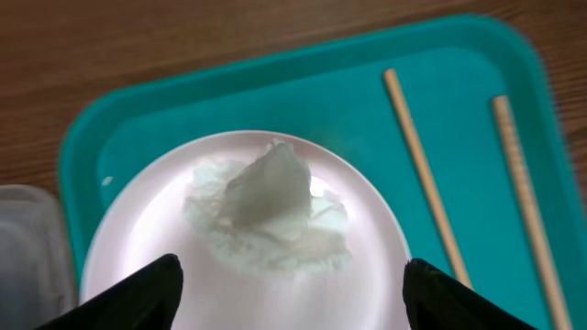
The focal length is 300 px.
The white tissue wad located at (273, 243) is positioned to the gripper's left.
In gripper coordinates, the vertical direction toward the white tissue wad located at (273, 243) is down.
